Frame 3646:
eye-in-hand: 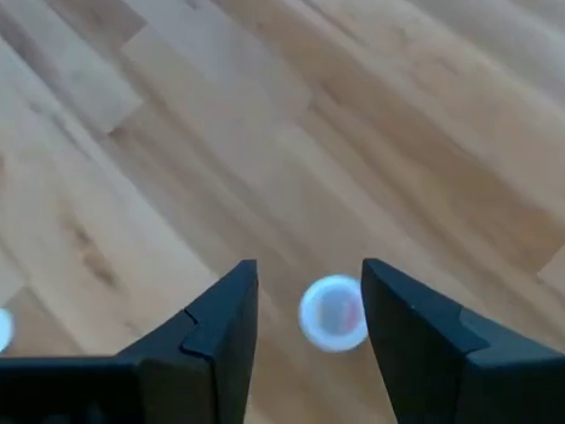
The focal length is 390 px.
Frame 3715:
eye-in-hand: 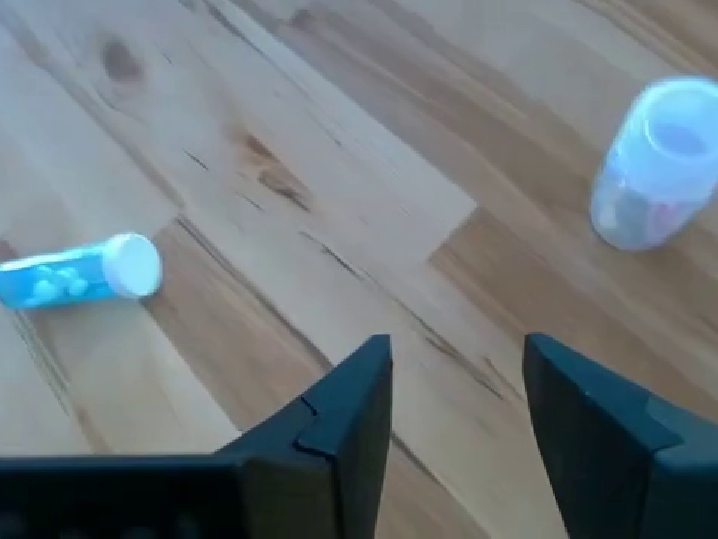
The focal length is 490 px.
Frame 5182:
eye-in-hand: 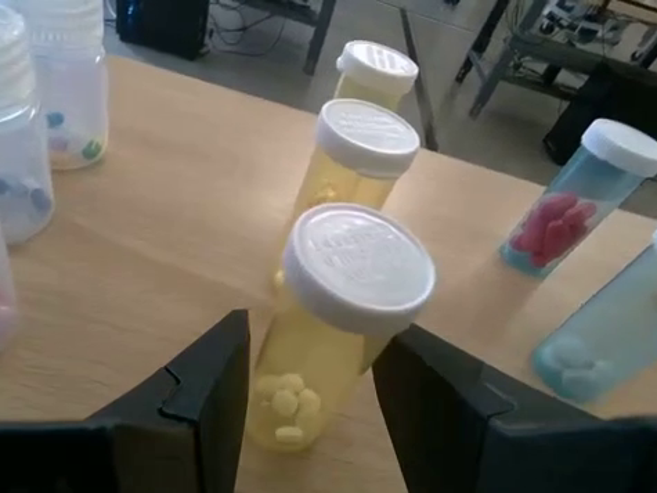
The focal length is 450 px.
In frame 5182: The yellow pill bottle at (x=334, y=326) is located 3.8 centimetres from the end effector's fingertips.
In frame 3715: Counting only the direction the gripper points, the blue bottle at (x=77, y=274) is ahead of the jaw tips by 9.4 centimetres.
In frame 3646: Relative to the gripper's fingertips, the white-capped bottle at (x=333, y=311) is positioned 1.3 centimetres right, 4.6 centimetres down and 4.7 centimetres forward.
